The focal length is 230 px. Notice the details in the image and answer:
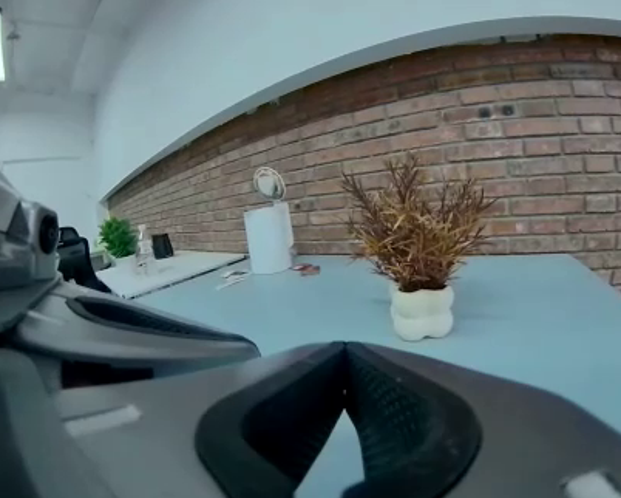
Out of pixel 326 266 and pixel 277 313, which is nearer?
pixel 277 313

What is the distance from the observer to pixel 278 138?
917 mm

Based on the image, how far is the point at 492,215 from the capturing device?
54.9 centimetres

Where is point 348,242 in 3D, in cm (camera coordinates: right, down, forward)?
(13.8, -2.5, 84.2)

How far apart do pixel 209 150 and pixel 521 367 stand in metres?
1.461

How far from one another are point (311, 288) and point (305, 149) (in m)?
0.554

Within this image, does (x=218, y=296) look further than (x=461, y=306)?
Yes

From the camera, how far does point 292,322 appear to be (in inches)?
17.11

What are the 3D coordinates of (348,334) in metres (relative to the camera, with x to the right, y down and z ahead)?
(0.058, 0.139, 0.363)

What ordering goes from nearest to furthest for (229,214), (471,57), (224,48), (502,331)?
1. (502,331)
2. (471,57)
3. (224,48)
4. (229,214)

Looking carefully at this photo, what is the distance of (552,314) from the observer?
25.1cm

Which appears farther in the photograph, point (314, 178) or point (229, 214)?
point (229, 214)

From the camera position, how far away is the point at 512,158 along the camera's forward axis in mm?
478

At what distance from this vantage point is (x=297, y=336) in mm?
384

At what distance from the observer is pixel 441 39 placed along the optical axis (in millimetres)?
437

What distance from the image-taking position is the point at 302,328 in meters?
0.406

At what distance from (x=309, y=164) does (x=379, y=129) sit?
0.298m

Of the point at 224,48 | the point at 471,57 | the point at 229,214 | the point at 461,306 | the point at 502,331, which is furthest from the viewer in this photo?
the point at 229,214

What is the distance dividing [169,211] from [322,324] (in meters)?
1.667

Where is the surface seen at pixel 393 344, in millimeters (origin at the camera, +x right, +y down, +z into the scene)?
(117, 140, 315)

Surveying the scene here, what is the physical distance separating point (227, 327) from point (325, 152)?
2.168 ft

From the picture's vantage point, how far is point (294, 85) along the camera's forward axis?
741mm

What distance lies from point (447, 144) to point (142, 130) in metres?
1.940
